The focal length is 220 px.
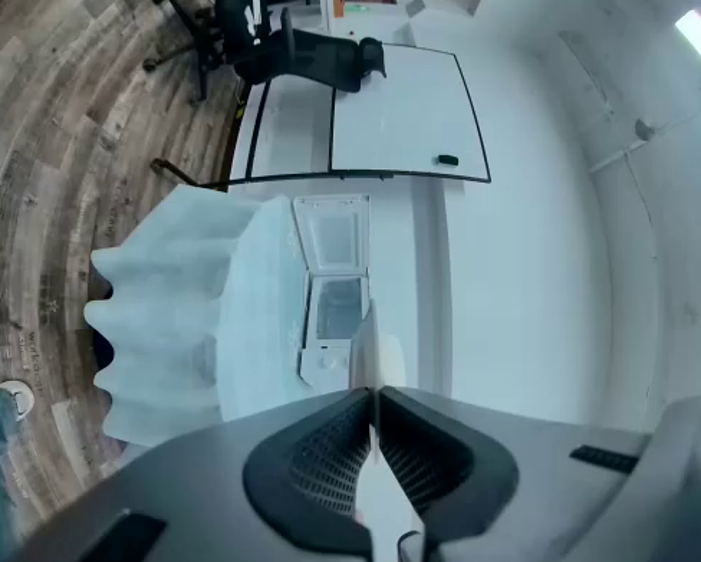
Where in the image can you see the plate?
(364, 348)

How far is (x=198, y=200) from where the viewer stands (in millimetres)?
397

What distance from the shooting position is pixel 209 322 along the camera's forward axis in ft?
1.000

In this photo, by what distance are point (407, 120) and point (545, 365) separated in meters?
1.852

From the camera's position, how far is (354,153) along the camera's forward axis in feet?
3.472

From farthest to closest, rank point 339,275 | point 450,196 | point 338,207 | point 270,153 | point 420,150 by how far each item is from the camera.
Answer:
1. point 270,153
2. point 450,196
3. point 420,150
4. point 339,275
5. point 338,207

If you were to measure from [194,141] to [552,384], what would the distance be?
9.535 ft

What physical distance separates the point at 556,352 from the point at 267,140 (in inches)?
102.93

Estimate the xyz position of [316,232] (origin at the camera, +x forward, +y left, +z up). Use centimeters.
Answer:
(78.0, 12.4, 17.8)

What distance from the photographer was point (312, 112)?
1415 millimetres

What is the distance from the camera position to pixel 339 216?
72.5cm

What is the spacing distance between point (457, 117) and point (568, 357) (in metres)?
1.870

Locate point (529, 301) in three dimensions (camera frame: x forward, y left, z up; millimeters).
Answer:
(1138, -1158, -132)

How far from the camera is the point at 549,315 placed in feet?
3.694

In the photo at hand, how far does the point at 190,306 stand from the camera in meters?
0.299

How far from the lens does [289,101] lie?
1426 mm

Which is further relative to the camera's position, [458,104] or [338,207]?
[458,104]

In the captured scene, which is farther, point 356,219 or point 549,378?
point 549,378
